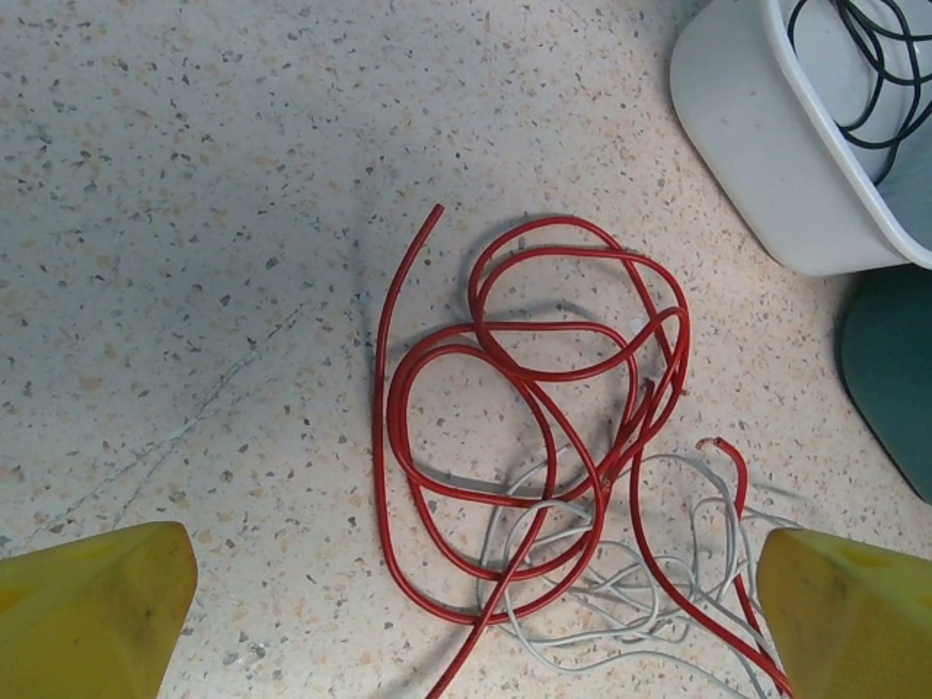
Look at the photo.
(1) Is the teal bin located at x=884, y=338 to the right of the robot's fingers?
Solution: yes
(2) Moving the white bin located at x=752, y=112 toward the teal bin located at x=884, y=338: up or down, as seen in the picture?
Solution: down
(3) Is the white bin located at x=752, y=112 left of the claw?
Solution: no
